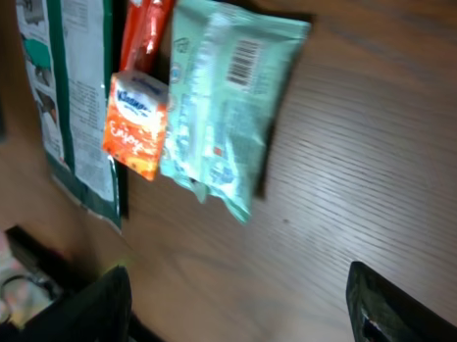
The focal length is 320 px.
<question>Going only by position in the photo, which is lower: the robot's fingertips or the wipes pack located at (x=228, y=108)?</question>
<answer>the robot's fingertips</answer>
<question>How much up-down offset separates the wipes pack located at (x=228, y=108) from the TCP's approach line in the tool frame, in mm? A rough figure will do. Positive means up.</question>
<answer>28</answer>
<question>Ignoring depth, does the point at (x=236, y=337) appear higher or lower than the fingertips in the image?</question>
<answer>lower</answer>
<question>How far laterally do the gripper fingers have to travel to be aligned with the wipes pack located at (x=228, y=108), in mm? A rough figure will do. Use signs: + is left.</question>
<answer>4</answer>
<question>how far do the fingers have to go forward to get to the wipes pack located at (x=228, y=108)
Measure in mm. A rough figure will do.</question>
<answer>118</answer>
